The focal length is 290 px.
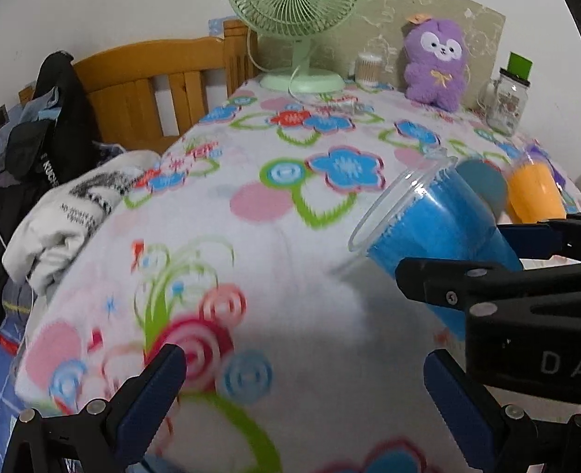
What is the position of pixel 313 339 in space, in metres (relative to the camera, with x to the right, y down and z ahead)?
(0.013, 0.060, 0.160)

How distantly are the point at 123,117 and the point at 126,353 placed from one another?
0.822 m

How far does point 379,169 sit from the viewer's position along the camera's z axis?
0.967 ft

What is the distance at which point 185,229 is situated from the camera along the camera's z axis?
0.743 feet

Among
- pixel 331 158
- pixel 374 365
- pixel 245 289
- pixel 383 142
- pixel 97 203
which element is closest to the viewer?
pixel 374 365

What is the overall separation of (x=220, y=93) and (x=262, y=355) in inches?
27.56

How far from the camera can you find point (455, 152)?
13.76 inches

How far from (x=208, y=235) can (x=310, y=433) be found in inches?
6.31

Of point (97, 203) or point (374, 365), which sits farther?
point (97, 203)

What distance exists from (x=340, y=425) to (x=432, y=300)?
84 mm

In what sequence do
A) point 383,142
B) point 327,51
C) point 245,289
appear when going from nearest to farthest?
point 245,289 → point 383,142 → point 327,51

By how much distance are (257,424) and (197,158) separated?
27.6 centimetres

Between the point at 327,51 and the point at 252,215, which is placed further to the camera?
the point at 327,51

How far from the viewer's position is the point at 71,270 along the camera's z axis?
0.635 feet

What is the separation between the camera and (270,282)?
0.190 meters

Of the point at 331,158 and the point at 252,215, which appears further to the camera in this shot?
the point at 331,158

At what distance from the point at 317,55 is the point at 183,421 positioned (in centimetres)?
69.9

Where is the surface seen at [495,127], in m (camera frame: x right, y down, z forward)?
(0.423, -0.243, 0.459)

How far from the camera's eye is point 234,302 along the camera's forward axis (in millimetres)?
178

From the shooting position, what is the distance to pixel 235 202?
0.250m

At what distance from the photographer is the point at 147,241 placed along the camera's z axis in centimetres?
21.6

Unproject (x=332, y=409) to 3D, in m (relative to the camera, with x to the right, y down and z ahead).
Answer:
(0.022, 0.090, 0.130)

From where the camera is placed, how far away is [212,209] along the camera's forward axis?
0.244m
